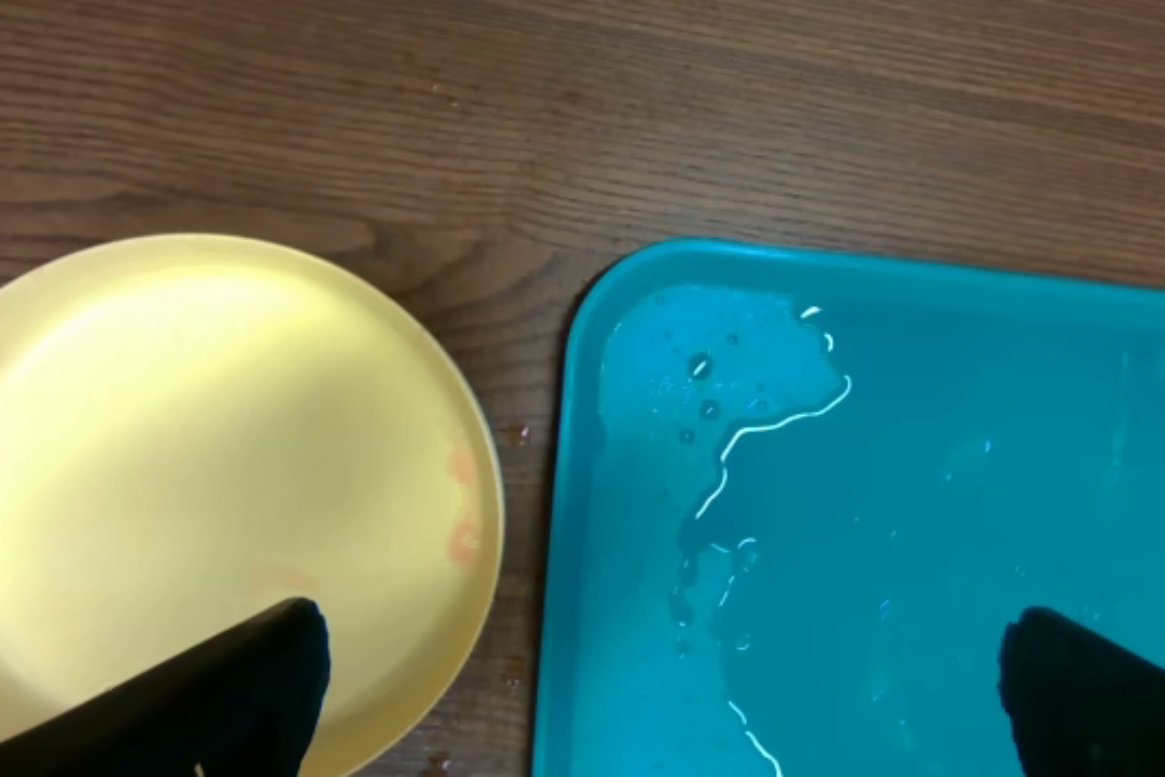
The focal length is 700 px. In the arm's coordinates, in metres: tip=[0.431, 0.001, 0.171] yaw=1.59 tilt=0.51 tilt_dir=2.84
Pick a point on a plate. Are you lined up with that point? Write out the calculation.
Plate: at (236, 452)
Where the gripper would land: (586, 490)
Gap right in the image ≈ -0.122 m
Gap up in the image ≈ 0.014 m
Image right, in the arm's axes = (cos(yaw), sin(yaw)) = (cos(1.59), sin(1.59)) = (-0.019, 1.000)
Image up, in the arm's axes = (-sin(yaw), cos(yaw)) = (-1.000, -0.019)
Move = gap right × image right + gap up × image up = -0.122 × (-0.019, 1.000) + 0.014 × (-1.000, -0.019) = (-0.012, -0.122) m
Goal = tip + move = (0.431, 0.001) + (-0.012, -0.122) = (0.419, -0.121) m
Distance to move = √((-0.012)² + (-0.122)²) = 0.123 m
Lined up (within 0.02 m)? 0.123 ≥ 0.02, so no
